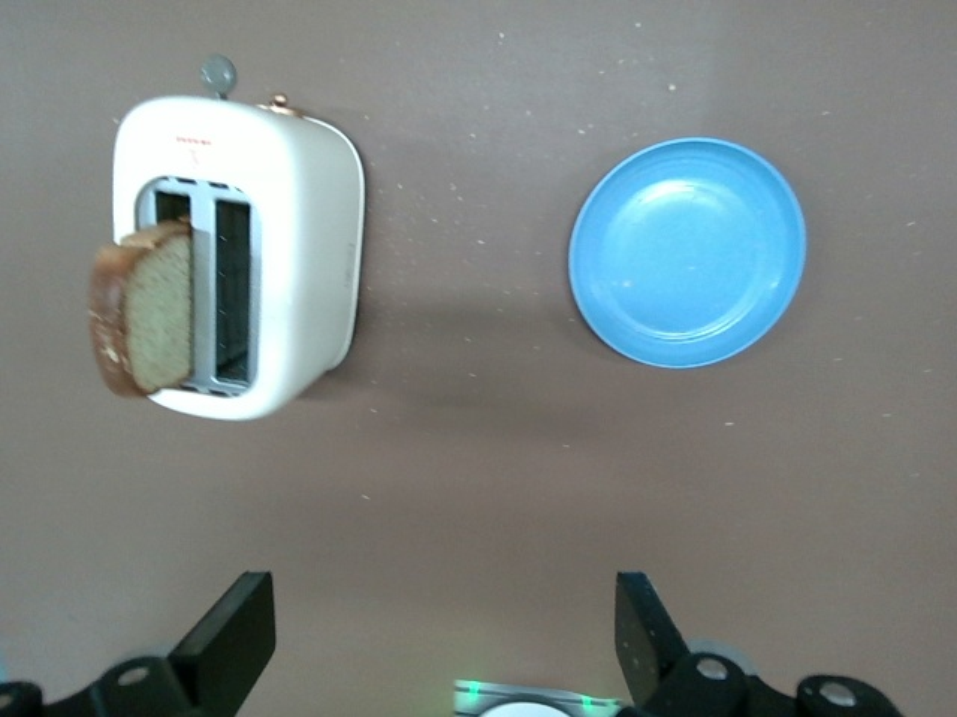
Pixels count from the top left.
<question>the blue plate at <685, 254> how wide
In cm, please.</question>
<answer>19.9 cm</answer>
